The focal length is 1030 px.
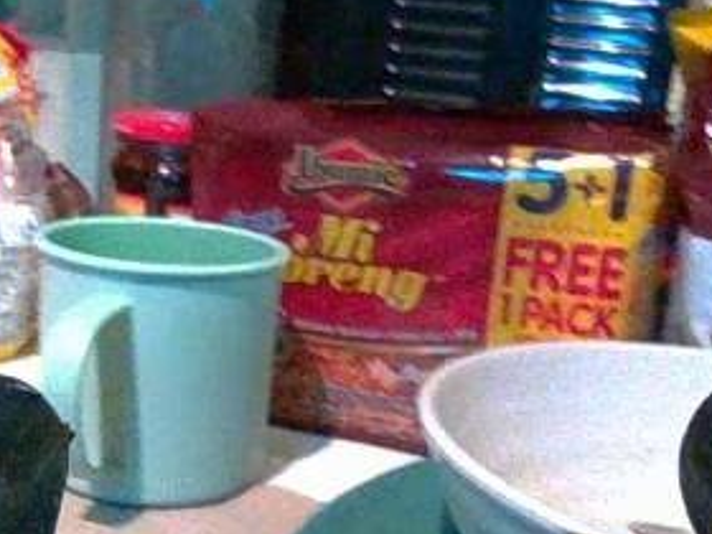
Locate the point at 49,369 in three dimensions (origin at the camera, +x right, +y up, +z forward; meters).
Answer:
(-0.082, -0.028, 0.270)

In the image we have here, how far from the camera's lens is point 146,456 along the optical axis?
0.305m

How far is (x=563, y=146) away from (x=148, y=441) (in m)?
0.172

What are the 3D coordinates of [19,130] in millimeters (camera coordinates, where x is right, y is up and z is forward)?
(-144, 58, 437)

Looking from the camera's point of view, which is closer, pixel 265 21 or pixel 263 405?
pixel 263 405

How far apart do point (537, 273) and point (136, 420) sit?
5.77 inches

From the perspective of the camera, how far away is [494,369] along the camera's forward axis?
264 mm

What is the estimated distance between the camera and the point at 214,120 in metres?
0.394

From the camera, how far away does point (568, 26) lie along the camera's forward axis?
54.4 cm

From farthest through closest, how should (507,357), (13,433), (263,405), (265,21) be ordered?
(265,21)
(263,405)
(507,357)
(13,433)

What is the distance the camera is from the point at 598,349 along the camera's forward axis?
291 mm

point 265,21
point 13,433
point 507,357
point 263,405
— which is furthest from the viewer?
point 265,21

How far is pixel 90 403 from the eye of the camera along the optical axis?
0.980 ft

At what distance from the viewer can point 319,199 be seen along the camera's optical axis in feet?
1.239

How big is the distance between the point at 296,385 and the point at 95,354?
11.0cm

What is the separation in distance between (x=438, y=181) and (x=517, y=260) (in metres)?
0.039

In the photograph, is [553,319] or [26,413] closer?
[26,413]

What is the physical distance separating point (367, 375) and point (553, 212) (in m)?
0.089

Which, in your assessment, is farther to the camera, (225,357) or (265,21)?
(265,21)

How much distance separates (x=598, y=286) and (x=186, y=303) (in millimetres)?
143

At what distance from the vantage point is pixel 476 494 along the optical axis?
19.2 centimetres

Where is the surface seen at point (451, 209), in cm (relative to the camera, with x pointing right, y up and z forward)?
(3.3, 1.9, 36.4)

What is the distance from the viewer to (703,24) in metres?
0.428
